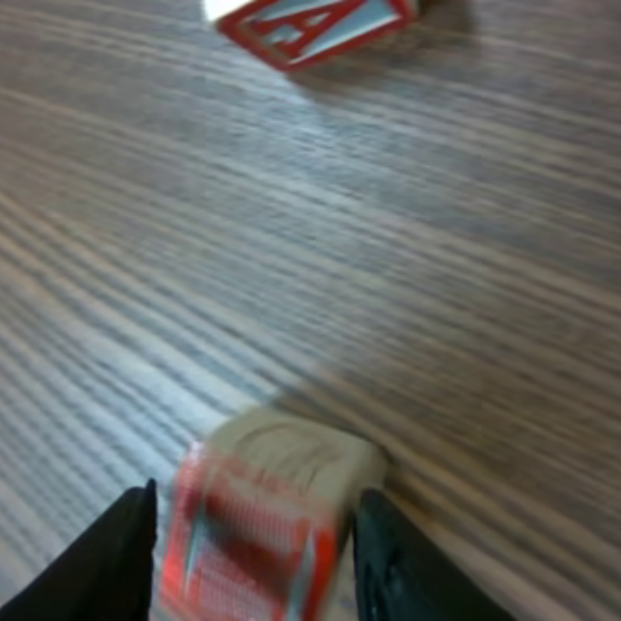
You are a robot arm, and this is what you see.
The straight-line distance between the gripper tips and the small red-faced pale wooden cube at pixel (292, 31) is 8.5 cm.
